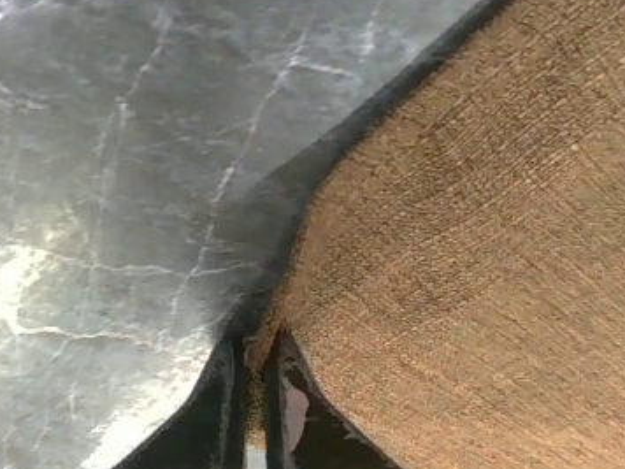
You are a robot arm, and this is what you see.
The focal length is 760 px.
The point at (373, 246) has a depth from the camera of 14 centimetres.
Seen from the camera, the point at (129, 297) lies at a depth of 14 centimetres.
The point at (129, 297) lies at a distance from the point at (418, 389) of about 7 centimetres.
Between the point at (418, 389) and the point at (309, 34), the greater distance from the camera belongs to the point at (418, 389).
